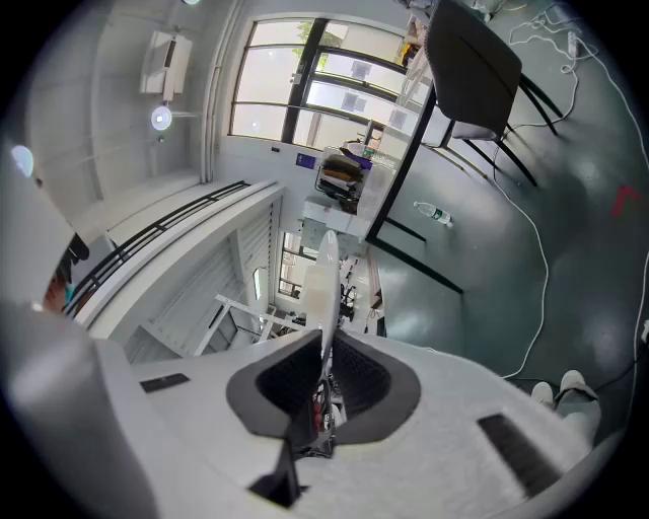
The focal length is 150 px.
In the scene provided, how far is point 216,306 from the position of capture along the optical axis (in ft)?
9.65

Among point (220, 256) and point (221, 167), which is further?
point (221, 167)

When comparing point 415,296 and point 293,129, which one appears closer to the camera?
point 415,296

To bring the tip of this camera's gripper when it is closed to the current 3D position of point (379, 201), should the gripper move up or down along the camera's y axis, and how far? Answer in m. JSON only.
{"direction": "up", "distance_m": 0.310}

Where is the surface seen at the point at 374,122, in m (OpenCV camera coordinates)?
(1.069, -3.033, 2.689)

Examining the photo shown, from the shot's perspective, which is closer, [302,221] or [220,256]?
[220,256]

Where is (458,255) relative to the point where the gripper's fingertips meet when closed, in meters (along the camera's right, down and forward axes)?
(0.950, -0.066, 0.794)

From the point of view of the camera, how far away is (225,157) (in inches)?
139.77

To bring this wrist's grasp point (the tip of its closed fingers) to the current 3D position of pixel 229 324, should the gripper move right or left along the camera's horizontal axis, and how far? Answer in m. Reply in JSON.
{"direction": "left", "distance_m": 1.021}

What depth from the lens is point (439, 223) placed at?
1.20m

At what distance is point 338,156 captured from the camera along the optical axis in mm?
3051

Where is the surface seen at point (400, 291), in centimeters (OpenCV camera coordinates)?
(80.6, 37.2, 157.9)

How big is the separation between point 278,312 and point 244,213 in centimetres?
463.3

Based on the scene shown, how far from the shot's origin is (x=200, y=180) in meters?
3.52

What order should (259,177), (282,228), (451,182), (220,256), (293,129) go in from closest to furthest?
(451,182) < (220,256) < (293,129) < (259,177) < (282,228)

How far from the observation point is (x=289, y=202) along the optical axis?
13.820ft

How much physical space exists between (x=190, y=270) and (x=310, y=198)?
3.18m

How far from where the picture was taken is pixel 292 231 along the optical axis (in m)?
4.79

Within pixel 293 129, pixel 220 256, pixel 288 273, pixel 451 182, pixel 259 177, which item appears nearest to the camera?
pixel 451 182

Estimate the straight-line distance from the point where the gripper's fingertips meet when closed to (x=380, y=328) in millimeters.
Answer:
1879

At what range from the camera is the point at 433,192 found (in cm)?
136.8

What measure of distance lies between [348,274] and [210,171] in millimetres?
5385

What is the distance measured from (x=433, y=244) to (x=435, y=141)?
0.85m

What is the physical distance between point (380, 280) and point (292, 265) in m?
4.12

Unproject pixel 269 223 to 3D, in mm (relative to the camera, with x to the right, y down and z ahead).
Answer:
(-1722, -1026, 4382)

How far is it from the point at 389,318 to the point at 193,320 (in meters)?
3.36

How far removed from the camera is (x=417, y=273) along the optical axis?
4.467 feet
